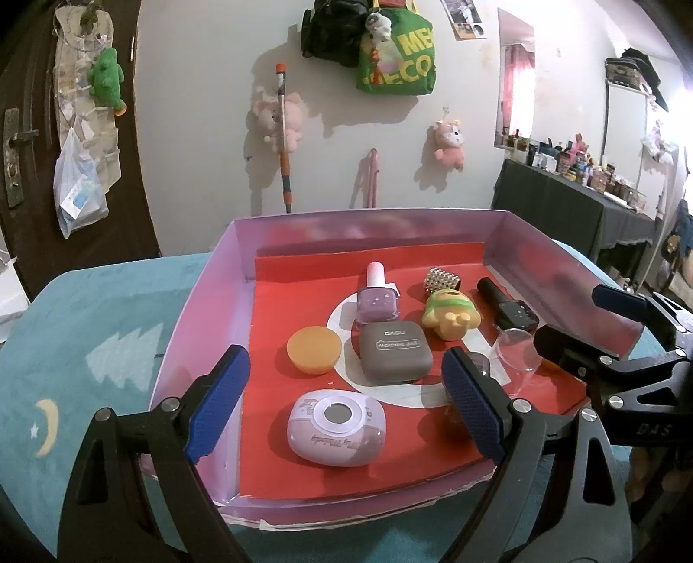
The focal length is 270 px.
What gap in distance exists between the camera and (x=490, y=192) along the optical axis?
51.05 inches

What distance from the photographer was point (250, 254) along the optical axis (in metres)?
0.25

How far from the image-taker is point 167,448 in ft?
0.16

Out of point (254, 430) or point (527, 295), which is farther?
point (527, 295)

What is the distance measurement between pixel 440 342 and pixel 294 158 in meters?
1.05

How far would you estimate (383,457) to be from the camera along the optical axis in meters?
0.12

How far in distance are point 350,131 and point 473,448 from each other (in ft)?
3.78

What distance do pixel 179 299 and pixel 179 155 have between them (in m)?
1.03

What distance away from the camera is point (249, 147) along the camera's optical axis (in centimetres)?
97.7

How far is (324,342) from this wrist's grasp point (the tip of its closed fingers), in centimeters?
5.3

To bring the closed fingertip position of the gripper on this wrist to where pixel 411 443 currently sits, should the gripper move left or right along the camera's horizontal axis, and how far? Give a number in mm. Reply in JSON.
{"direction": "right", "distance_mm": 40}

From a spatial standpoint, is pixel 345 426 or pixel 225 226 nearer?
pixel 345 426

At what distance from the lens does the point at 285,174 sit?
0.95 m

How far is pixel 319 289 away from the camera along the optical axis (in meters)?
0.25

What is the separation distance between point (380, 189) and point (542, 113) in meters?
1.19

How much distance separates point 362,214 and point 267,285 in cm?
11.6

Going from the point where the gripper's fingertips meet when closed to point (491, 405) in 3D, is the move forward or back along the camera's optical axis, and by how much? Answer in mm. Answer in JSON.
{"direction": "back", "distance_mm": 63}

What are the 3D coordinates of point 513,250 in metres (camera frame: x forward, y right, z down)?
(0.273, 0.203, -0.031)

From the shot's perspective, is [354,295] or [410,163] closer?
[354,295]

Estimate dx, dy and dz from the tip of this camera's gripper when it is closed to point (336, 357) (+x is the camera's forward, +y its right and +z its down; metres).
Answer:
(0.042, -0.005, 0.019)

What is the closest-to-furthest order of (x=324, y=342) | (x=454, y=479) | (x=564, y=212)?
(x=454, y=479), (x=324, y=342), (x=564, y=212)

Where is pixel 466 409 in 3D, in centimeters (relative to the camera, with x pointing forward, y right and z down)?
(8.2, 4.5, 4.9)

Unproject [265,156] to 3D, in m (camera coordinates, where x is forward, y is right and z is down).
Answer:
(1.015, -0.333, -0.507)

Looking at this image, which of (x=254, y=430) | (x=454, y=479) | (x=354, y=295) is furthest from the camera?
(x=354, y=295)

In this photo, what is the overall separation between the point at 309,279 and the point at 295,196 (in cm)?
96.3

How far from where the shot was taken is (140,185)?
35.57 inches

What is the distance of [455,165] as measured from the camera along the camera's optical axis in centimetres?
108.8
